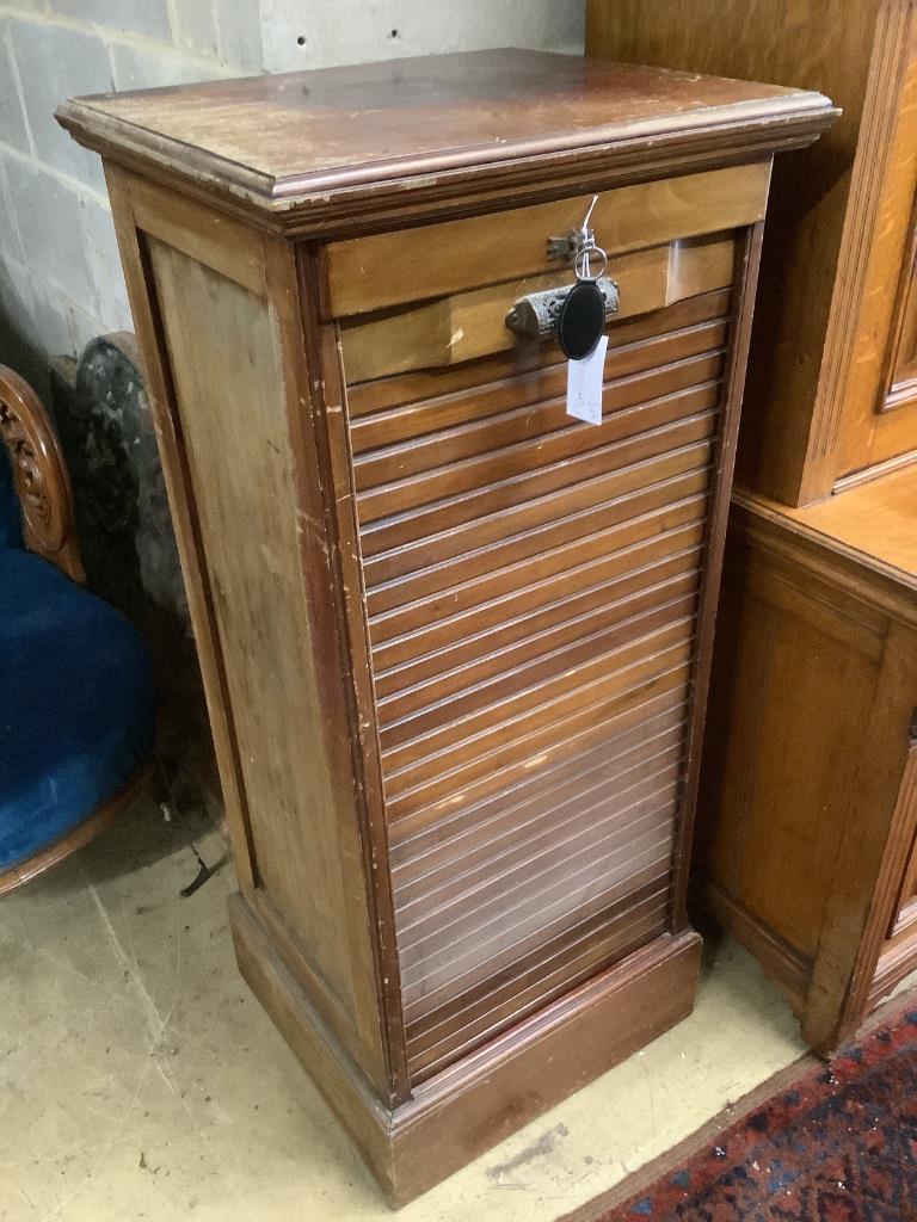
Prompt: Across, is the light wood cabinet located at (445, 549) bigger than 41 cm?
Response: yes

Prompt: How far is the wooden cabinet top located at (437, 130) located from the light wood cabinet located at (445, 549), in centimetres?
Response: The 3D distance between the wooden cabinet top located at (437, 130) and the light wood cabinet located at (445, 549) comes to 39.5 cm.

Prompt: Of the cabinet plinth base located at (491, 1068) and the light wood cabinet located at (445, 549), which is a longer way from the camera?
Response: Comparing how far the cabinet plinth base located at (491, 1068) and the light wood cabinet located at (445, 549) are from the camera, the farther is the cabinet plinth base.

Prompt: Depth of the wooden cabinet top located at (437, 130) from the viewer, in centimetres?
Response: Looking through the camera, the wooden cabinet top located at (437, 130) is about 145.6 cm away.

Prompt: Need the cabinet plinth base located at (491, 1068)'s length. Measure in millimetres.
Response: Lengthwise, the cabinet plinth base located at (491, 1068) comes in at around 475 mm.

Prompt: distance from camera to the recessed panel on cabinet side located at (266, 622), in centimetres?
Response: Relative to the camera, the recessed panel on cabinet side located at (266, 622) sits at a depth of 173.8 cm.

